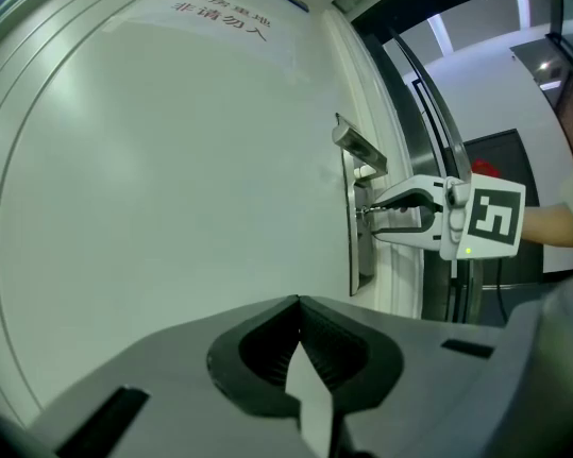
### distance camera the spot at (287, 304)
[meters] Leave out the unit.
0.098

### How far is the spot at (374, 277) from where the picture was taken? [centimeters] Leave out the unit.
27.5

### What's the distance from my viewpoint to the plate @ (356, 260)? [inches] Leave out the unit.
9.5

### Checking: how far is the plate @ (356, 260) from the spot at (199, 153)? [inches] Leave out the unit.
10.1

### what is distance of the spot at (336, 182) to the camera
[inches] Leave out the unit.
9.4

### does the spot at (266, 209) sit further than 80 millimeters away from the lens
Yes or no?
Yes.

